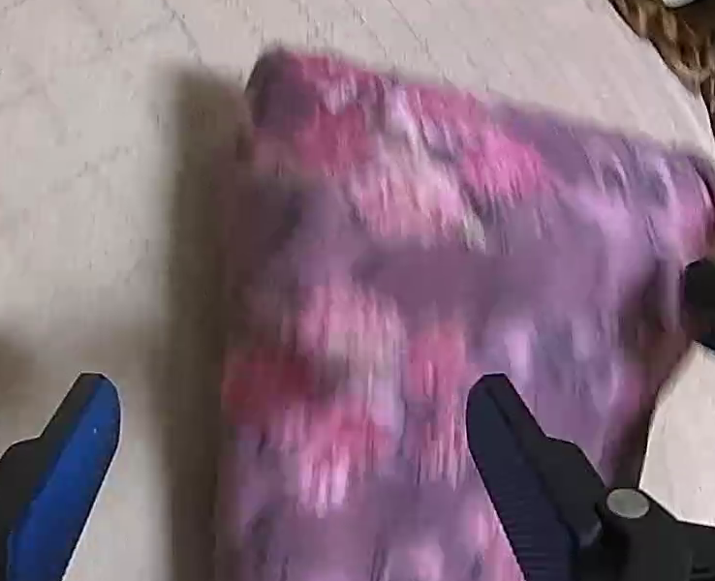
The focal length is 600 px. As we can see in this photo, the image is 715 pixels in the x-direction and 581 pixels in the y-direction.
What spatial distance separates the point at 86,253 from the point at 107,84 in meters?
0.060

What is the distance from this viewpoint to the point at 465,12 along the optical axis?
333 millimetres

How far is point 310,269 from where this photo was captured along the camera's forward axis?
0.496 ft

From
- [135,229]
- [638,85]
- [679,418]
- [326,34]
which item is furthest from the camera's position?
[638,85]

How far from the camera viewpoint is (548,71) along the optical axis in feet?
1.237

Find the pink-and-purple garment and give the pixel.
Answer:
(425, 349)

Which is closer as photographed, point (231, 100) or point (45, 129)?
point (45, 129)

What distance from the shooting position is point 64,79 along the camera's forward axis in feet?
0.551

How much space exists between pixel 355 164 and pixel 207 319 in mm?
66

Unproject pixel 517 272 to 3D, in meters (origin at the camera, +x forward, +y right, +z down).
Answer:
(0.175, 0.048, -0.005)

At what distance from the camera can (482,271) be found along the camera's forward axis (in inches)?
6.69

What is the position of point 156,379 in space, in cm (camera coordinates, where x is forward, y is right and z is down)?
(16.5, -5.8, 2.7)

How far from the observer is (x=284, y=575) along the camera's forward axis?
135 mm

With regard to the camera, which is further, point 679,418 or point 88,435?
point 679,418

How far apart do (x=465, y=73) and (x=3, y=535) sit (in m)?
0.307

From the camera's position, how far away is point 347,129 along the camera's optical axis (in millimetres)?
160

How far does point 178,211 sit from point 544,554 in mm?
149

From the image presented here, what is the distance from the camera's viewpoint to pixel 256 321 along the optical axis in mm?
153
